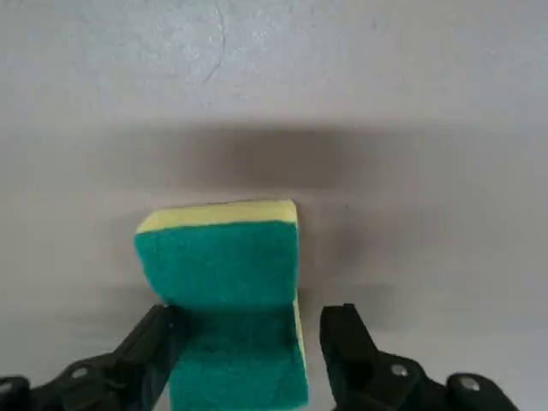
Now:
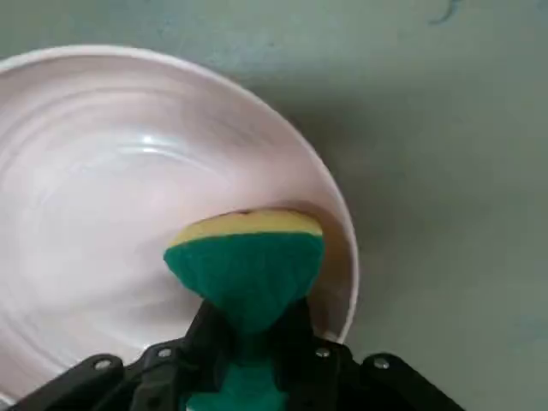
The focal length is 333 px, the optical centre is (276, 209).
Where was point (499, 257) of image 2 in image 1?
[12, 254]
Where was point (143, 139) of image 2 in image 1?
out of view
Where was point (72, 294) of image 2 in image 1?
out of view
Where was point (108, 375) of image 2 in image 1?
on the gripper
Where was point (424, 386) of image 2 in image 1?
on the gripper
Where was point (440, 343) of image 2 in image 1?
out of view
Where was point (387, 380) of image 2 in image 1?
on the gripper
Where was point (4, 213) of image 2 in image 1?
out of view
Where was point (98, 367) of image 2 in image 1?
on the gripper
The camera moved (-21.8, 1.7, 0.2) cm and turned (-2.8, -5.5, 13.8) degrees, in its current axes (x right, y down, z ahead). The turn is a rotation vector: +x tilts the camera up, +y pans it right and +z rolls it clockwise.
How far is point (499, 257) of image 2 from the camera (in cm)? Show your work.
In image 1: (12, 254)
Lens distortion: small
Corrected for the turn = (12, 254) rotated by (2.8, 5.5, -13.8) degrees = (77, 289)
Shift in x = 77 − 499 = -422 px
Pixels from centre = 77 − 276 = -199 px
Depth = (focal length × move right − pixels from centre × move ahead) / shift = (333 × (-21.8) − (-199) × 0.2) / (-422) = (-7259.4 − (-39.8)) / (-422) = -7219.6 / (-422) = 17.1 cm
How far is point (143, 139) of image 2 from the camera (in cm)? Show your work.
In image 1: out of view, so can't triangulate
Estimated depth ≈ 14.5 cm
